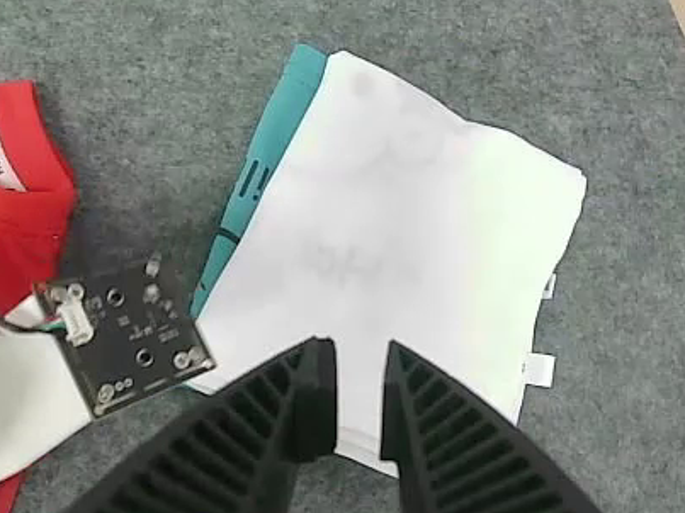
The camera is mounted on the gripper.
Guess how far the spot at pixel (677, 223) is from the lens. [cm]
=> Looks like 41.8 cm.
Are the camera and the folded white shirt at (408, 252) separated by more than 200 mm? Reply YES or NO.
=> YES
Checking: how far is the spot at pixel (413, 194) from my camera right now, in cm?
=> The camera is 33.6 cm from the spot at pixel (413, 194).
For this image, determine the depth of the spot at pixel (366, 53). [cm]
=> That's 40.1 cm.
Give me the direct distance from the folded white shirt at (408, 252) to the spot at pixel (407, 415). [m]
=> Best guess: 0.218 m.
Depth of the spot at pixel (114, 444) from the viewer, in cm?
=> Looks like 31.8 cm.
